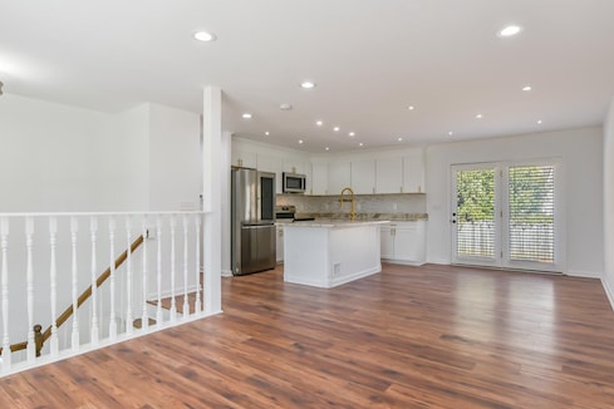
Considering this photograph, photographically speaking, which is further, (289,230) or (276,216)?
(276,216)

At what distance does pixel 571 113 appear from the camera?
4940mm

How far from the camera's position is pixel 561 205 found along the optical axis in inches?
237

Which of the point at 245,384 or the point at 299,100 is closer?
the point at 245,384

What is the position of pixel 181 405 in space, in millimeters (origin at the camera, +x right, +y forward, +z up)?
(-716, 2028, -1148)

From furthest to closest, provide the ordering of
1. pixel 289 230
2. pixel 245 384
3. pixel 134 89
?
pixel 289 230 > pixel 134 89 > pixel 245 384

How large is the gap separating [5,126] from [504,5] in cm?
503

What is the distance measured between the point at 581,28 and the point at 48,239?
5.60 m

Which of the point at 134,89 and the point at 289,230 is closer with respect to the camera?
the point at 134,89

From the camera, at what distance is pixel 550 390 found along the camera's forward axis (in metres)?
2.22

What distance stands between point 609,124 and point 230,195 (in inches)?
210

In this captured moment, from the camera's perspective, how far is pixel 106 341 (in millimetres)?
2956

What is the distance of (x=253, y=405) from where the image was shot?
2.03 meters

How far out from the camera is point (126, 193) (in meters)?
4.83

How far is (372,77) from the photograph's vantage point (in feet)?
11.6

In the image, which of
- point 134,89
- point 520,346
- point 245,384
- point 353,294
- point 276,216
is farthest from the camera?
point 276,216

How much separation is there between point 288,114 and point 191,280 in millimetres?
2631

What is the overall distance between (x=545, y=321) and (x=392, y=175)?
4.45m

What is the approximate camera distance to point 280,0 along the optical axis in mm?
2240

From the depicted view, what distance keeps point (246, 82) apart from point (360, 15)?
5.26ft

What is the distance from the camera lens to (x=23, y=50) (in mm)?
2902

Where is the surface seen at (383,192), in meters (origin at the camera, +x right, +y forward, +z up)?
(1.62, 7.72, 0.25)

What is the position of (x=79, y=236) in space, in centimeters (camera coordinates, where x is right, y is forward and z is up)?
(-304, 476, -43)
